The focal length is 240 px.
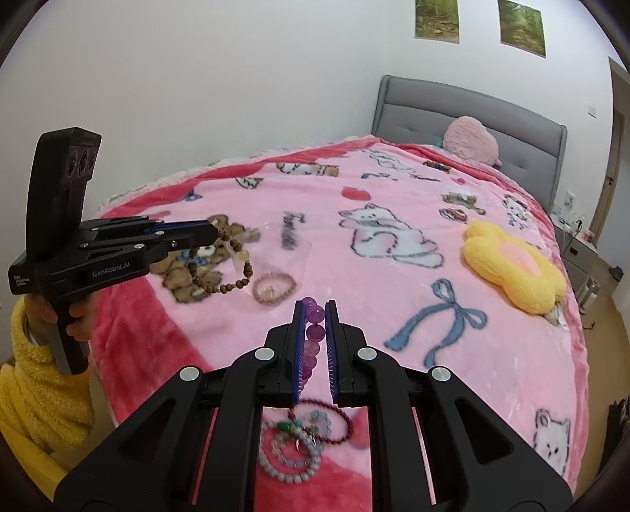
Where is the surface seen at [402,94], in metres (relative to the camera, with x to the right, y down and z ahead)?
(0.723, -1.258, 1.585)

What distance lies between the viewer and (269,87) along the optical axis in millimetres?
1009

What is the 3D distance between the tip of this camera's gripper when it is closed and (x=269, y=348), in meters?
0.050

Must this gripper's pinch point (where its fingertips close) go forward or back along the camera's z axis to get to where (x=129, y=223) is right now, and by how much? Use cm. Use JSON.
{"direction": "forward", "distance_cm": 3.6}

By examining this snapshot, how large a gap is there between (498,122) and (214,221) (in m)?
1.848

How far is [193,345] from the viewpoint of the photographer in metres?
0.257

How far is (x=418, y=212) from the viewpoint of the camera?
64.2 cm

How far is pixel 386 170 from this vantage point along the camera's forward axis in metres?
1.001

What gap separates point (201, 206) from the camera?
0.575 metres

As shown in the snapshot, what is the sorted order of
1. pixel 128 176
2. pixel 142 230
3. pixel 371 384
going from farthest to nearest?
1. pixel 128 176
2. pixel 142 230
3. pixel 371 384

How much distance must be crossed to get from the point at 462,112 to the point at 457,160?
19.07 inches

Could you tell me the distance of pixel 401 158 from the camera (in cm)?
122.6

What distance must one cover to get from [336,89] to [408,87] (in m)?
0.699

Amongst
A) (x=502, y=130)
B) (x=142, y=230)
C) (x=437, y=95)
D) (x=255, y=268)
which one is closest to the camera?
(x=142, y=230)

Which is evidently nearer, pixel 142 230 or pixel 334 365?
pixel 334 365

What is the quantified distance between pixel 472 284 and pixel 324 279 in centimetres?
29.4

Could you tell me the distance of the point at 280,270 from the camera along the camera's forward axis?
0.392 metres

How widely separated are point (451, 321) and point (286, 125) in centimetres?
123.7

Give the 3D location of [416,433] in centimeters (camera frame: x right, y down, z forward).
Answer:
(2.6, 4.7, 4.4)

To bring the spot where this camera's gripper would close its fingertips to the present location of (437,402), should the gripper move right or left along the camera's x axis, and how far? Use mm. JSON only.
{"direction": "right", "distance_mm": 35}

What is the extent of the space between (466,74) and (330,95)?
44.94 inches

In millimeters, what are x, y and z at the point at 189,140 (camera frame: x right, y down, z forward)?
(-522, -457, 852)

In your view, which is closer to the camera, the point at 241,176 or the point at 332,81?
the point at 241,176

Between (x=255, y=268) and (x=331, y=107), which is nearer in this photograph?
(x=255, y=268)

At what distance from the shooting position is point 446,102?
1.369 m

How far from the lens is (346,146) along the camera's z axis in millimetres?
1290

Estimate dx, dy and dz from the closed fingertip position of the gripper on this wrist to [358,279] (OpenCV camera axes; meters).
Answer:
(0.073, 0.013, 0.260)
